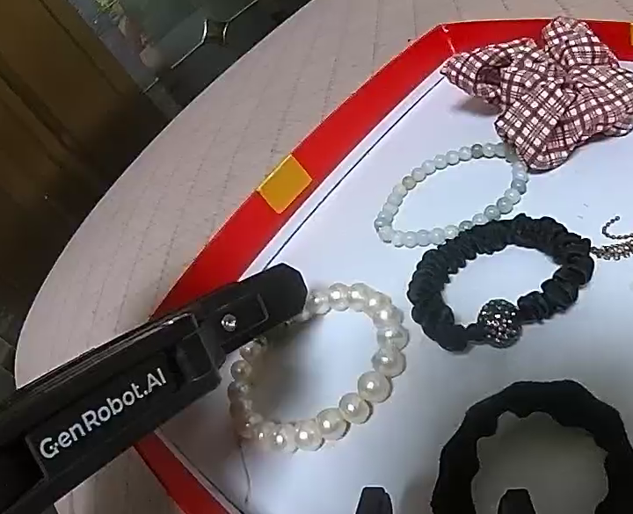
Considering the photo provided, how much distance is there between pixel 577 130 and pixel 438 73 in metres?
0.128

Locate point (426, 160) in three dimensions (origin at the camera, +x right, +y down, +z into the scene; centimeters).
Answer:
(4.5, -4.2, 22.6)

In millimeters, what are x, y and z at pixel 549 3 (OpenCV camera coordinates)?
(146, -182, 319)

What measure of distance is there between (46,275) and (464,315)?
2.754 feet

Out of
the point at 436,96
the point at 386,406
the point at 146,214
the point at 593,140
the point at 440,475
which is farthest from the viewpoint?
the point at 146,214

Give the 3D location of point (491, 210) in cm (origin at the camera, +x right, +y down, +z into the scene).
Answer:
(6.1, -1.8, 18.6)

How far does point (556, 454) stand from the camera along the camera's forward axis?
11.9cm

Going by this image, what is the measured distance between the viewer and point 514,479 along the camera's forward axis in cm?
12.1

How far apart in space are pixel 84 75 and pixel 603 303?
2.865 ft

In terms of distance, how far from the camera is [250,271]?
24.6 cm

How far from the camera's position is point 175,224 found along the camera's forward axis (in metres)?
0.353

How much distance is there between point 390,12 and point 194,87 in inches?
22.41

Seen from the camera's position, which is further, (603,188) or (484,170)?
(484,170)

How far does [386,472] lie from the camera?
0.473 feet

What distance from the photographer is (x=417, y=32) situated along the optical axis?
1.250ft

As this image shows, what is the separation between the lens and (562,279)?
14.4 cm

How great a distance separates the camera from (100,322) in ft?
1.094

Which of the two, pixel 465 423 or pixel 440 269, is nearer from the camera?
pixel 465 423

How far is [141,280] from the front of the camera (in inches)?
12.87

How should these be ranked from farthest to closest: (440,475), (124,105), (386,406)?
(124,105) > (386,406) > (440,475)

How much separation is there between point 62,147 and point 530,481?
2.858 feet

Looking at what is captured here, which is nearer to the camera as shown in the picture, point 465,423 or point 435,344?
point 465,423

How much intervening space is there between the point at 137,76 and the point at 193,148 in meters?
0.517
